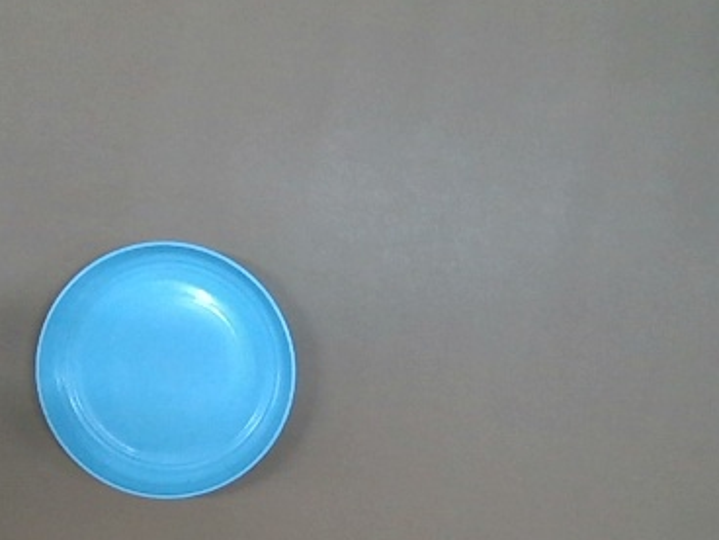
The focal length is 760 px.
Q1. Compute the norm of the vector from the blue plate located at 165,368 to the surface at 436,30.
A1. About 33.4 cm.

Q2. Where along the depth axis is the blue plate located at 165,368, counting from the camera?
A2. About 57.6 cm.

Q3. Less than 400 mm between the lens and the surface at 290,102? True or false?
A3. False.

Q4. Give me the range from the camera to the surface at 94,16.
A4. About 57.2 cm.

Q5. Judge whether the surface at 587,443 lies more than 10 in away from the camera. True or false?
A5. True.

